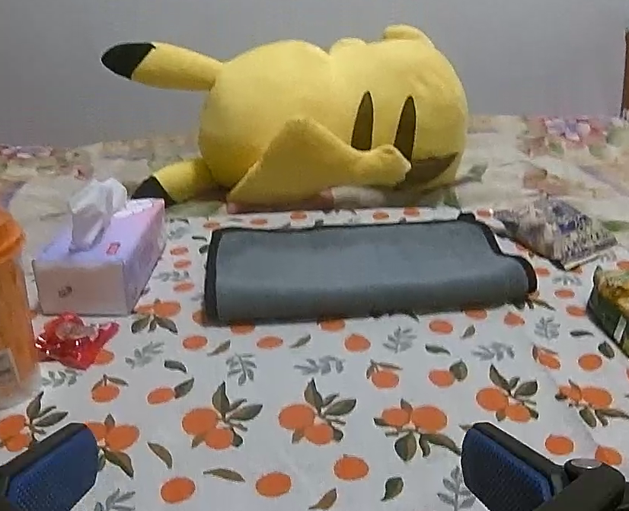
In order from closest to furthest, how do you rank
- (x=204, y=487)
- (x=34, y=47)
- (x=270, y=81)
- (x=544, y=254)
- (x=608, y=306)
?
1. (x=204, y=487)
2. (x=608, y=306)
3. (x=544, y=254)
4. (x=270, y=81)
5. (x=34, y=47)

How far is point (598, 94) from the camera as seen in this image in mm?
1864

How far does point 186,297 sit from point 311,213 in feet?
0.778

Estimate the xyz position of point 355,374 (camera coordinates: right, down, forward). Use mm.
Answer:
(30, 87, 411)

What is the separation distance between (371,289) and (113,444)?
0.824 feet

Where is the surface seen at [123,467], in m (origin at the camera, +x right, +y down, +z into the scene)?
(-0.116, 0.129, 0.316)

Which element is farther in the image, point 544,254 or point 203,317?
point 544,254

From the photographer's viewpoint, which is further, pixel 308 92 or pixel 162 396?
pixel 308 92

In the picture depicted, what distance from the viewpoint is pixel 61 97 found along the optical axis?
170.2 centimetres

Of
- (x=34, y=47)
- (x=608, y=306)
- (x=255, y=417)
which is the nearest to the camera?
(x=255, y=417)

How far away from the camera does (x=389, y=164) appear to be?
0.729 m

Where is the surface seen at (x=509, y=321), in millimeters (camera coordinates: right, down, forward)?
(170, 56, 473)

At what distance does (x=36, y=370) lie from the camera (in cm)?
38.4

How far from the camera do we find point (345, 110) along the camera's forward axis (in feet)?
2.468

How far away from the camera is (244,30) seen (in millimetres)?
1687

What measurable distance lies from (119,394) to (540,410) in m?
0.302

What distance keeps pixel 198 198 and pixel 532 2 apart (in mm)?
1515

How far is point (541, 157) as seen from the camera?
3.265ft

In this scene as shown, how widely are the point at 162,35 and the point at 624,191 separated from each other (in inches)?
55.72

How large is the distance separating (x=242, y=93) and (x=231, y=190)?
0.441 feet

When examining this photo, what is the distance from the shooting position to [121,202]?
0.560 metres

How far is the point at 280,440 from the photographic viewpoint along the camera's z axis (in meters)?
0.346

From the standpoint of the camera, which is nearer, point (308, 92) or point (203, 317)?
point (203, 317)
